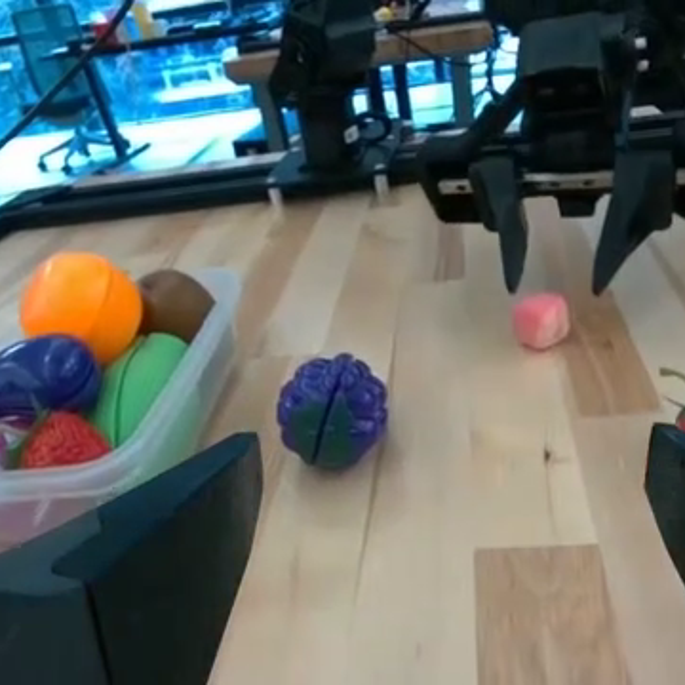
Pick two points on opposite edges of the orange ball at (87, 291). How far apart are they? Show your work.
True size ≈ 3.9 cm
Opposite edges: (72, 334), (100, 257)
Size in the image = sqrt((100 - 72)^2 + (334 - 257)^2) = 82 px
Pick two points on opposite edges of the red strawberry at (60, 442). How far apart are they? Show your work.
True size ≈ 2.2 cm
Opposite edges: (60, 411), (60, 465)
Size in the image = 465 - 411 = 54 px
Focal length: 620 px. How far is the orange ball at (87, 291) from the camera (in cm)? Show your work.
Distance from the camera = focal length * true size / size in the image = 620 * 3.9 / 82 = 29.5 cm
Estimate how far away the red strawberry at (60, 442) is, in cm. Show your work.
Distance from the camera = focal length * true size / size in the image = 620 * 2.2 / 54 = 25.3 cm
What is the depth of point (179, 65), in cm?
397.1
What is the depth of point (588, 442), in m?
0.277
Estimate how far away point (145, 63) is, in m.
3.967
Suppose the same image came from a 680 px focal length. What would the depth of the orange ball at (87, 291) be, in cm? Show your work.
Distance from the camera = focal length * true size / size in the image = 680 * 3.9 / 82 = 32.3 cm
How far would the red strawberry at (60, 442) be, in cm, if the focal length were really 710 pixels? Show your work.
Distance from the camera = focal length * true size / size in the image = 710 * 2.2 / 54 = 28.9 cm
